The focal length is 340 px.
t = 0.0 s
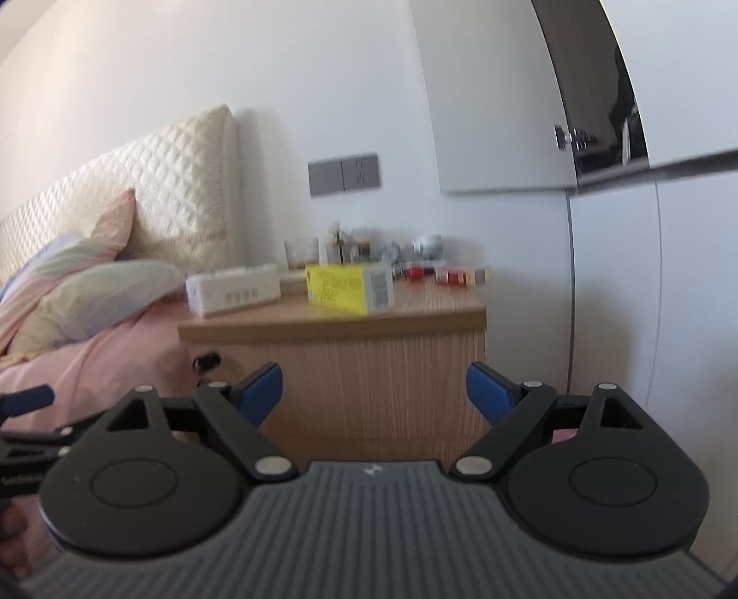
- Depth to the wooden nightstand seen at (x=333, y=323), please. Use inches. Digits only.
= 15.0
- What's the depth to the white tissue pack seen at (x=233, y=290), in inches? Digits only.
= 19.0
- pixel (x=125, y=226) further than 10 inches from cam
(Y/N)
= Y.
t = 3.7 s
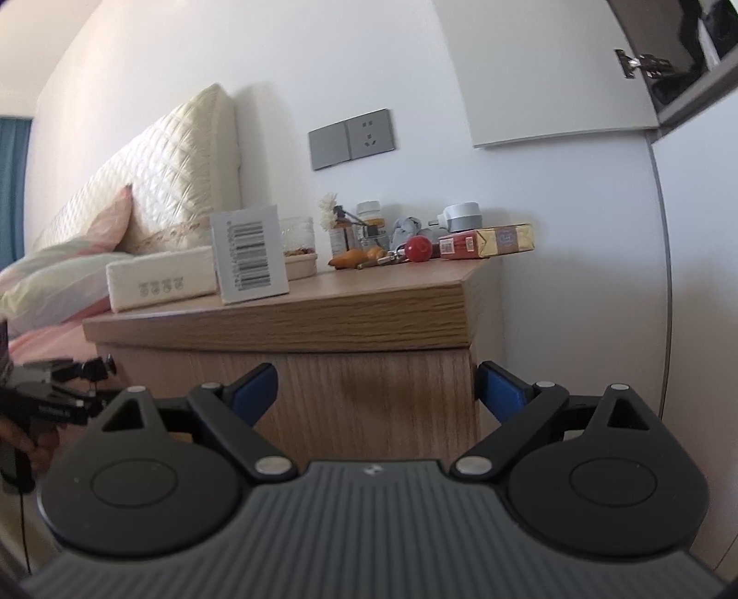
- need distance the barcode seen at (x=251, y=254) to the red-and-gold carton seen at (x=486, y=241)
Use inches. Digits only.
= 6.5
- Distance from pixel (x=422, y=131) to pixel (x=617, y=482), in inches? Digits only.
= 24.2
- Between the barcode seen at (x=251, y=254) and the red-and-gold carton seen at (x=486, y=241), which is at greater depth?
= red-and-gold carton
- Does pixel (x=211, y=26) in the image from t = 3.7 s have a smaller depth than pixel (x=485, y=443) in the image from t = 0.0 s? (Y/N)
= N.
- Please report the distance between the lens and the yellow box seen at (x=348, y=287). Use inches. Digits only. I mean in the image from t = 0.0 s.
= 15.8
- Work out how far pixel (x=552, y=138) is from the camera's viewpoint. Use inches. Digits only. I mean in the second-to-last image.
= 27.7
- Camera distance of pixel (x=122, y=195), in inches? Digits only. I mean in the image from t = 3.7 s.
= 26.8
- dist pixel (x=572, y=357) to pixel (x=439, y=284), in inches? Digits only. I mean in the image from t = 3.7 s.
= 21.1
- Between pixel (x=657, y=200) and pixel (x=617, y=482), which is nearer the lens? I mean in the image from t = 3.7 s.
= pixel (x=617, y=482)
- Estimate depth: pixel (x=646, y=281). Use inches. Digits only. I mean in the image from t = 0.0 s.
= 17.7
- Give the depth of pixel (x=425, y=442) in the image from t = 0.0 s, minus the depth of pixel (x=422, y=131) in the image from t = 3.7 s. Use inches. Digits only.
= -6.7
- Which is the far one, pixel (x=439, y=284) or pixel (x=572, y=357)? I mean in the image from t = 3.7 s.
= pixel (x=572, y=357)
